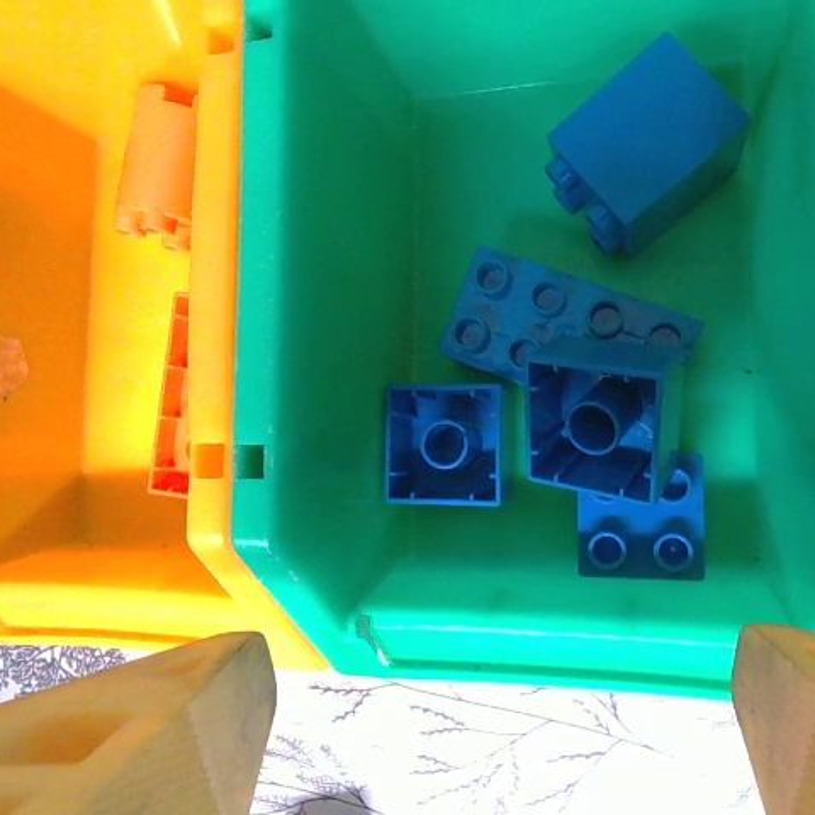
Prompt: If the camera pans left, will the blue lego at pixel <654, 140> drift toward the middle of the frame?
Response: no

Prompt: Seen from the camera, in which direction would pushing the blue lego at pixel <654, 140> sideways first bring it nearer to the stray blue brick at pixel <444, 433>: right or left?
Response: left

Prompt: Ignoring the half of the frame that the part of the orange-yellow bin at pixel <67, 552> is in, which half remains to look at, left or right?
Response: right

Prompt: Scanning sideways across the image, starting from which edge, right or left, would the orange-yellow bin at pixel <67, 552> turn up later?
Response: right

